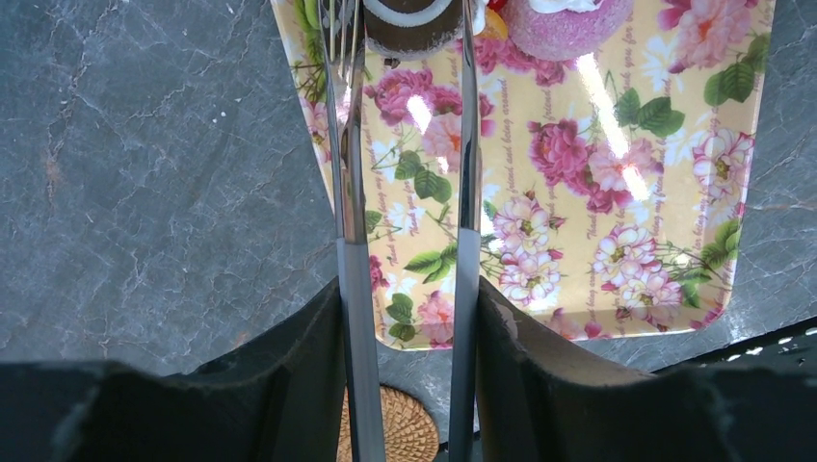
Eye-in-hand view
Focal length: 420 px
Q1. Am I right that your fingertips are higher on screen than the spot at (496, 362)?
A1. Yes.

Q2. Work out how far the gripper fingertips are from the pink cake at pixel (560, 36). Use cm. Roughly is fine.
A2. Estimated at 12 cm.

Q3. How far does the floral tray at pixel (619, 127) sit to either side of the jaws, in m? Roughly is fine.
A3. It's 0.11 m right.

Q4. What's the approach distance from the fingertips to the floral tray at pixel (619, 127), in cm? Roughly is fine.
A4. 9 cm in the pointing direction.

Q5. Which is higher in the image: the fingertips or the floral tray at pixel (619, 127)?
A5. The floral tray at pixel (619, 127) is higher in the image.

